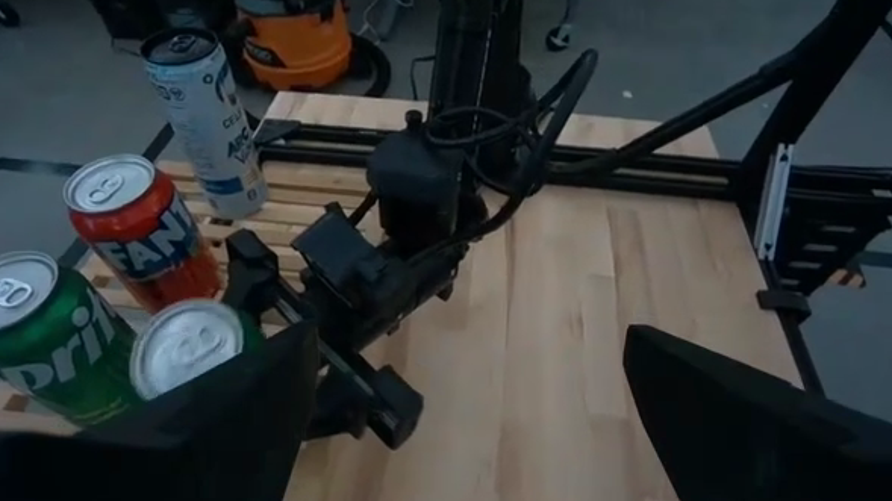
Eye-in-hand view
To center the slim can at pixel (188, 70) on the tool axis, the gripper moves 191 mm to the left and 69 mm up.
In the pointing direction, the distance still to close between the jaws and the slim can at pixel (188, 70) is 278 mm.
The horizontal offset in the image from the tool tip to the green aluminium soda can at pixel (199, 332) is 129 mm to the left.
Counting only the direction the gripper points, the green aluminium soda can at pixel (199, 332) is ahead of the jaw tips by 118 mm.
